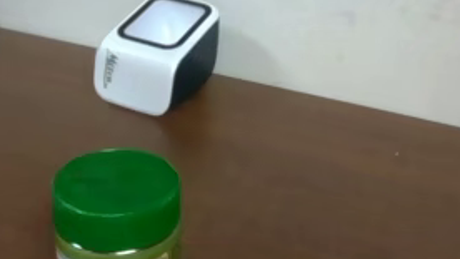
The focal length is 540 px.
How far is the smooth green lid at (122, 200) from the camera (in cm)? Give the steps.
Actual span ≈ 6.1 cm
Endpoints: (54, 200), (179, 200)
Span in pixels = 179 − 54 = 125 px
Depth = focal length × actual span ÷ span in pixels = 540 × 6.1 ÷ 125 = 26.4 cm
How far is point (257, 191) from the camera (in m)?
0.45
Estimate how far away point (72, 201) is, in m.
0.27
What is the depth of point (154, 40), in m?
0.53
